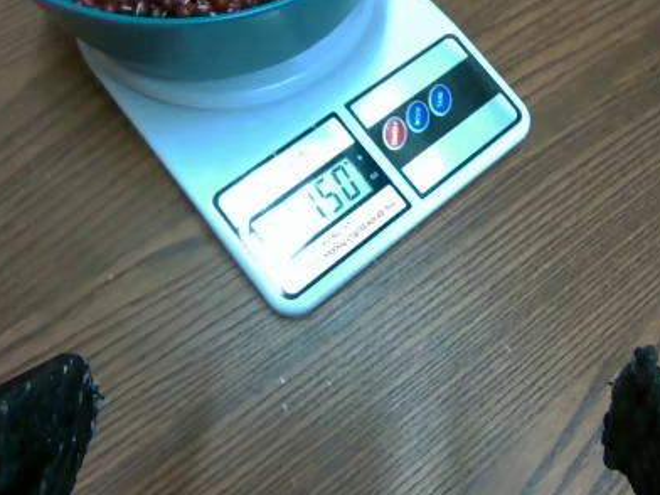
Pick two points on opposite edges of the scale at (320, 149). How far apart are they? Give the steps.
Actual size ≈ 15.0 cm
Edge pixels: (183, 188), (429, 0)
Apparent size = √((429 − 183)² + (188 − 0)²) = 310 px
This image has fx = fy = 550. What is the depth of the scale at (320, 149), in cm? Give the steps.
Distance = focal length × actual size / apparent size = 550 × 15.0 / 310 = 26.6 cm
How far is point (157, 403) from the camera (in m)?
0.220
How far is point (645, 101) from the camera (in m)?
0.288
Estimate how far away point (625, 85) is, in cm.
29.1
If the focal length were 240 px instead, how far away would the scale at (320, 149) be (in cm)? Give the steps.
Distance = focal length × actual size / apparent size = 240 × 15.0 / 310 = 11.6 cm
